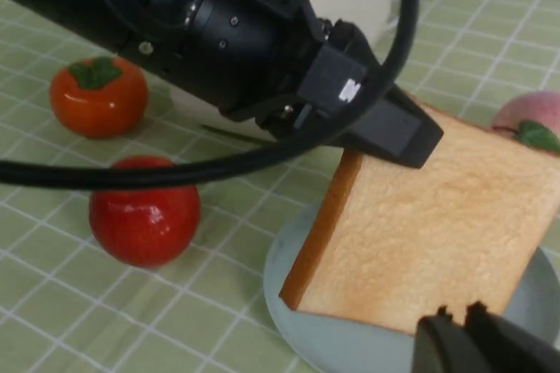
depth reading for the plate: 41 centimeters
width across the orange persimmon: 9 centimeters
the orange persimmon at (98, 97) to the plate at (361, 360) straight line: 32 centimeters
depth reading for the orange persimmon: 57 centimeters
